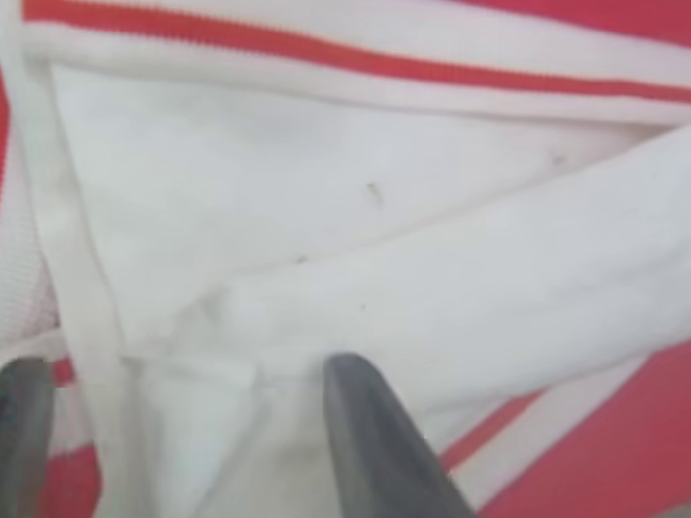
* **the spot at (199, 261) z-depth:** 0.118 meters
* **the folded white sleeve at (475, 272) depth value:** 0.128 meters
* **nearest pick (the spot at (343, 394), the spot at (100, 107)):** The spot at (343, 394)
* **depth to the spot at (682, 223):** 0.140 meters
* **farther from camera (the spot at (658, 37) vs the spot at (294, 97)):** The spot at (658, 37)
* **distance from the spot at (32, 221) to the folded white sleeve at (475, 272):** 0.070 meters
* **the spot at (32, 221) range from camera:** 0.115 meters
